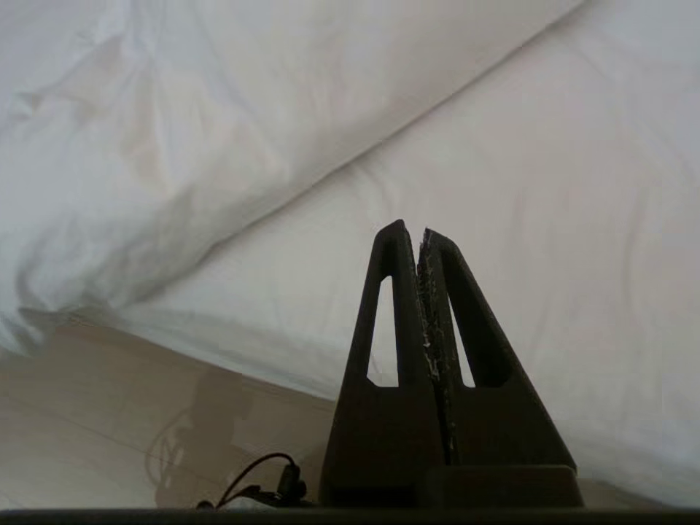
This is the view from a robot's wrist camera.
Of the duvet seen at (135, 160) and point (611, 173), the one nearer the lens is point (611, 173).
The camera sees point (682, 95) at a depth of 29.8 cm.
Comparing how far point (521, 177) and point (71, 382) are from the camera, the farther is point (71, 382).
